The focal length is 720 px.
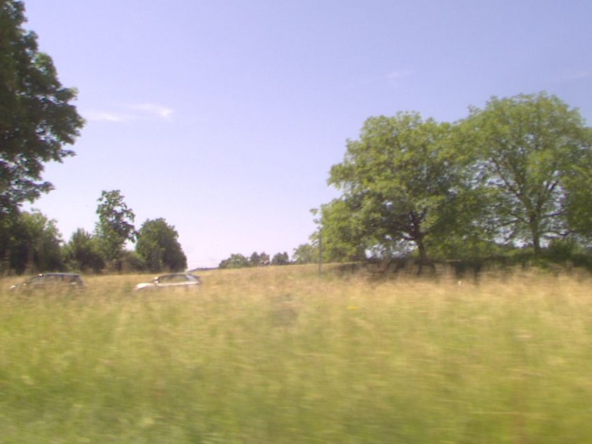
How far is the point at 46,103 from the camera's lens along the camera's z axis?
2720 cm

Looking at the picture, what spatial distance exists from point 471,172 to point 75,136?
34700 mm

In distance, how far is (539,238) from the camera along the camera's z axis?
5375cm

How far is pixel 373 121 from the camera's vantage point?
5903 centimetres

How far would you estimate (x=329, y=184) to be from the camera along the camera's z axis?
58.0m

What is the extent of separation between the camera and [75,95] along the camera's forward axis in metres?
27.0

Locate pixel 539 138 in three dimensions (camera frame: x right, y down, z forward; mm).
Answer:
(18631, -6104, 56464)

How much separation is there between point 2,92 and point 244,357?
816 inches

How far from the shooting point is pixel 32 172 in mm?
28493

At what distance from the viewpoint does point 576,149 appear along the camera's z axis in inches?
2333

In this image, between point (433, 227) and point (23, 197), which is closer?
point (23, 197)

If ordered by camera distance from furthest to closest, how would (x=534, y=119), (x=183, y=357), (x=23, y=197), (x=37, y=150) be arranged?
(x=534, y=119) > (x=23, y=197) > (x=37, y=150) > (x=183, y=357)

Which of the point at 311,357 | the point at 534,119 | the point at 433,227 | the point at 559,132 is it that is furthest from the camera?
the point at 559,132

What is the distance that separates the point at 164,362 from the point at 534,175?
4943 centimetres

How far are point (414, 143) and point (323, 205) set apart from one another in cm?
1163

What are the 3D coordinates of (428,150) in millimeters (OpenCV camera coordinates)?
(9397, -4922, 52236)

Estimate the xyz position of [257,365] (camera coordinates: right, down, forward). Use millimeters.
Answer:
(-334, 1185, 6102)

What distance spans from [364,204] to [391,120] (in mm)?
7711

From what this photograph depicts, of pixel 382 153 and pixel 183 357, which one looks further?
pixel 382 153

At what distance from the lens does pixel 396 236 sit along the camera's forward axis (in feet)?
181

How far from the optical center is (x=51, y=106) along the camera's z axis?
25.6 meters

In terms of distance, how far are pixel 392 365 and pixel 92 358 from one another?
3.11 m

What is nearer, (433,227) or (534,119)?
(433,227)
